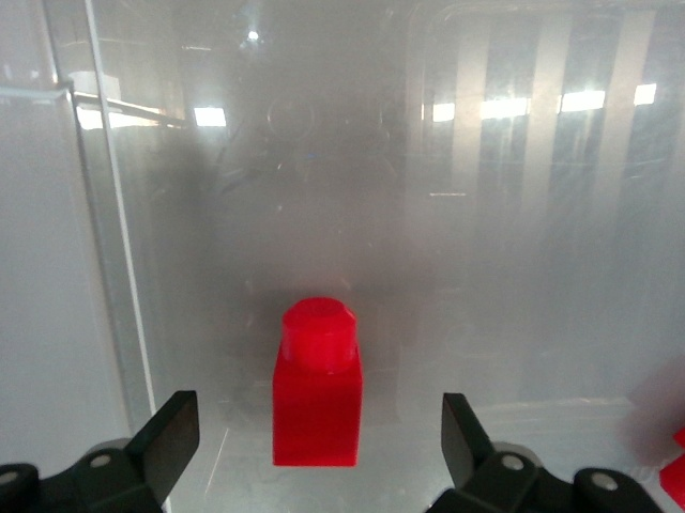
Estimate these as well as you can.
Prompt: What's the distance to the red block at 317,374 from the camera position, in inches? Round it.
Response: 6 inches

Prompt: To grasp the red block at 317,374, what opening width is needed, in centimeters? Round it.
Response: 3 centimeters

